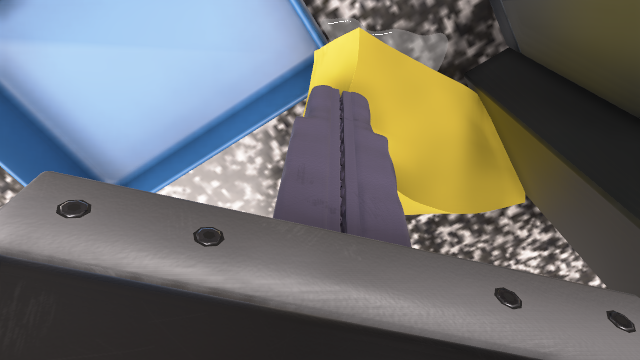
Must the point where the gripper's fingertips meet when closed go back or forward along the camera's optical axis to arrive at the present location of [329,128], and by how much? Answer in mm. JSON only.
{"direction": "back", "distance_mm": 43}

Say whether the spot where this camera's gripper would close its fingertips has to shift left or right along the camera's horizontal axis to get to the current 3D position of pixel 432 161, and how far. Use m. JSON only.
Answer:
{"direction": "right", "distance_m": 0.053}

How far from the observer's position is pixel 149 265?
2.41 inches

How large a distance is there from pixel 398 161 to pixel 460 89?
0.076m

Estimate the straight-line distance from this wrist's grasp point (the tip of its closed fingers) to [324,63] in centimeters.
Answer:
3.7

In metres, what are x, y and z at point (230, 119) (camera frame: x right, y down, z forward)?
(-0.055, -0.037, 0.267)

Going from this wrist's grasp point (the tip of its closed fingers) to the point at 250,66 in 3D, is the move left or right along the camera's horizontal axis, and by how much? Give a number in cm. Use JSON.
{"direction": "left", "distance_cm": 4.7}

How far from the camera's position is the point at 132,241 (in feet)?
0.211

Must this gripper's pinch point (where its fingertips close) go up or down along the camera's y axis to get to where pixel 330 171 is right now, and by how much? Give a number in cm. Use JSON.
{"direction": "down", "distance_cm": 2.5}

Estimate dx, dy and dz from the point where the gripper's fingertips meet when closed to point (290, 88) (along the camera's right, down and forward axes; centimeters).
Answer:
(-2.2, -2.4, 6.2)

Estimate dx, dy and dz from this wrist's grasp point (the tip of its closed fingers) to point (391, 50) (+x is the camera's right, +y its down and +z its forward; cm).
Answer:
(2.9, -3.5, 2.7)

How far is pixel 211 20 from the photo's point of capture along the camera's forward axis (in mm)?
248

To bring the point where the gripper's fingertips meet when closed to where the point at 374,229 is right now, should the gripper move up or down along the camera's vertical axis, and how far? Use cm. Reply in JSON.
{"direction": "down", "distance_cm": 3.8}

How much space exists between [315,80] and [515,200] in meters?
0.163

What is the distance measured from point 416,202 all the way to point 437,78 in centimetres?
7.3

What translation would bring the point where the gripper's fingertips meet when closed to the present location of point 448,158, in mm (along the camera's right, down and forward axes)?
(64, 15, 56)

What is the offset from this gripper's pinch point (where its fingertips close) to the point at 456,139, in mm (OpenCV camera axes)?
(71, 4, 63)

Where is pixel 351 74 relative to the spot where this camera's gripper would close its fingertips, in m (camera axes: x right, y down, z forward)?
(0.008, -0.019, 0.009)

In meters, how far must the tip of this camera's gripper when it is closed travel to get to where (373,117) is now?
0.025

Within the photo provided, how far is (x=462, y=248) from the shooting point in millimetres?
346
